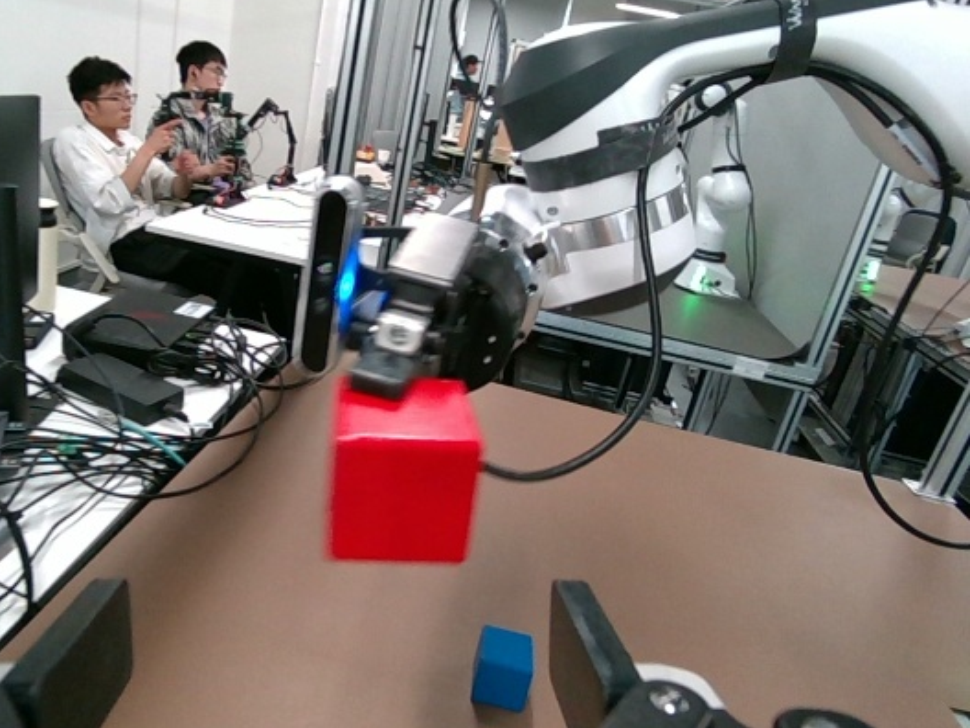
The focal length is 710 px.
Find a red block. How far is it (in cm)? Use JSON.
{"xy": [405, 455], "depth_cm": 34.0}
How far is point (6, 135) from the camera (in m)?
0.998
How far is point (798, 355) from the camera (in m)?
2.279
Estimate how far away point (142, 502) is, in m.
0.887
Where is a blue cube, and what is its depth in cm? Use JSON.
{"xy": [502, 671], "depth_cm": 66.3}
